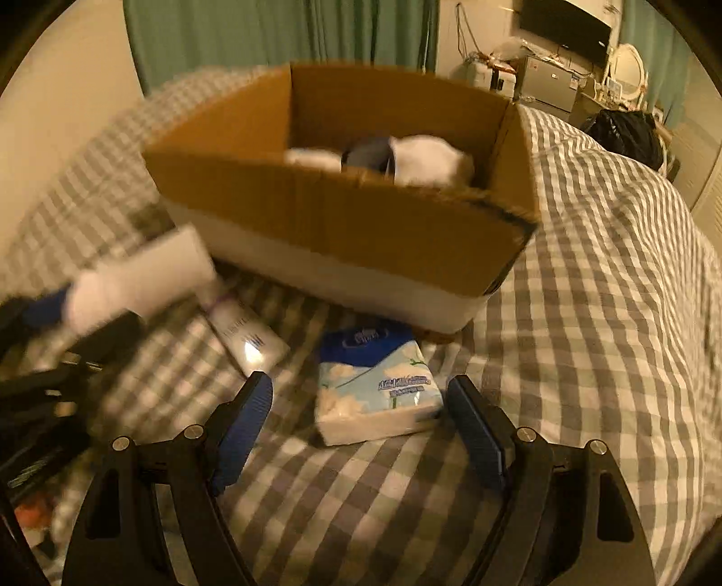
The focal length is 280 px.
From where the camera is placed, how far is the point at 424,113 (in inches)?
8.01

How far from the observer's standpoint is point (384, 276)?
0.128 metres

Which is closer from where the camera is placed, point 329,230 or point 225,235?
point 329,230

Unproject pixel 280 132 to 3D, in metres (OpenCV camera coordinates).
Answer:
(-0.084, -0.179, 0.243)

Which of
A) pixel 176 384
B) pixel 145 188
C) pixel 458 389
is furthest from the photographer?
pixel 145 188

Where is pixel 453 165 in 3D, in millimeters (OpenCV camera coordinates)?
(73, -109, 194)

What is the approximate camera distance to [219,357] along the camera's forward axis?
16.4cm

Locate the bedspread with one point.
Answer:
[608, 293]

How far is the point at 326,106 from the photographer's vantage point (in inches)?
8.97

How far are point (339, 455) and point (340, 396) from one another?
0.085ft

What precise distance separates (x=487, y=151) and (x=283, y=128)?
0.206m

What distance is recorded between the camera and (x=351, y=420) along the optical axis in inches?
4.13

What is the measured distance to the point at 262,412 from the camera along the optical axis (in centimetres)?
9.9

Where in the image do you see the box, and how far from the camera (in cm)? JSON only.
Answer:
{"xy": [342, 216], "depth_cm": 10.6}

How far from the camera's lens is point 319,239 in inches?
4.81

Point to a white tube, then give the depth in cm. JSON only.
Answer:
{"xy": [246, 328], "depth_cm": 16.9}

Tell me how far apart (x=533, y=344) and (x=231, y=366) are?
175 mm

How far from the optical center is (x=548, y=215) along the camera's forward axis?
202mm

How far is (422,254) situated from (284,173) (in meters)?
0.063

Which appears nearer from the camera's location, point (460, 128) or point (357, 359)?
point (357, 359)
